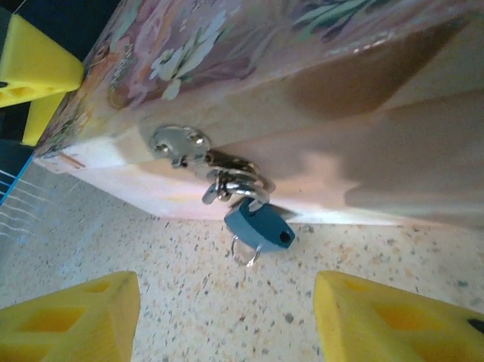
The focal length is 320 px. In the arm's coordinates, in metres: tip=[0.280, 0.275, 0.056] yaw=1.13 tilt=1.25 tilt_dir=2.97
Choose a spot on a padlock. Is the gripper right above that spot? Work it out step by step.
Padlock: at (234, 182)
Spot straight below the gripper: (305, 321)
Offset right in the picture ≈ 0.008 m, ignoring height (the point only appears left of the landing spot because of the viewpoint)
Offset up in the picture ≈ 0.032 m
Picture right, in the arm's axes = (cos(yaw), sin(yaw)) = (cos(1.13), sin(1.13)) = (0.427, 0.904)
Picture up, in the arm's axes = (-sin(yaw), cos(yaw)) = (-0.904, 0.427)
Move = offset right × picture right + offset up × picture up = 0.008 × (0.427, 0.904) + 0.032 × (-0.904, 0.427) = (-0.026, 0.021) m
New position = tip + move = (0.280, 0.275) + (-0.026, 0.021) = (0.254, 0.296) m
Length of the move = √((-0.026)² + 0.021²) = 0.033 m
Lined up (within 0.02 m)? 0.033 ≥ 0.02, so no
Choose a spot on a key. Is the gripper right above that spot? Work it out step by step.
Key: at (261, 227)
Spot straight below the gripper: (305, 321)
Offset right in the picture ≈ 0.000 m
Offset up in the picture ≈ 0.030 m
Picture right, in the arm's axes = (cos(yaw), sin(yaw)) = (cos(1.13), sin(1.13)) = (0.427, 0.904)
Picture up, in the arm's axes = (-sin(yaw), cos(yaw)) = (-0.904, 0.427)
Move = offset right × picture right + offset up × picture up = 0.000 × (0.427, 0.904) + 0.030 × (-0.904, 0.427) = (-0.027, 0.013) m
New position = tip + move = (0.280, 0.275) + (-0.027, 0.013) = (0.253, 0.288) m
Length of the move = √((-0.027)² + 0.013²) = 0.030 m
Lined up (within 0.02 m)? 0.030 ≥ 0.02, so no
